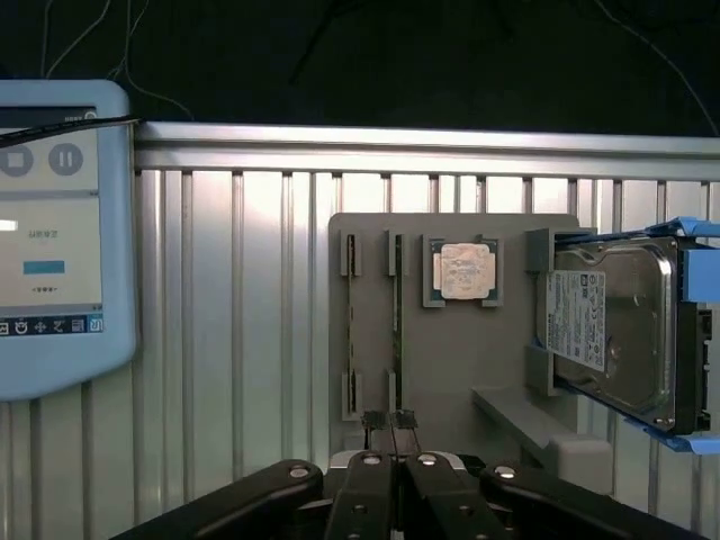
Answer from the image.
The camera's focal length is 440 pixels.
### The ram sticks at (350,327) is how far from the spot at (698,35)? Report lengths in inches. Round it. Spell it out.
sixty inches

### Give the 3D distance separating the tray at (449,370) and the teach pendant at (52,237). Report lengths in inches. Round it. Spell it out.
twelve inches

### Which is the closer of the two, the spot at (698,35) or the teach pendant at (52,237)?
the teach pendant at (52,237)

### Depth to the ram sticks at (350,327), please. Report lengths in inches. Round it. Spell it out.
fourteen inches

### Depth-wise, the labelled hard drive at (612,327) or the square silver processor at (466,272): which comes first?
the labelled hard drive

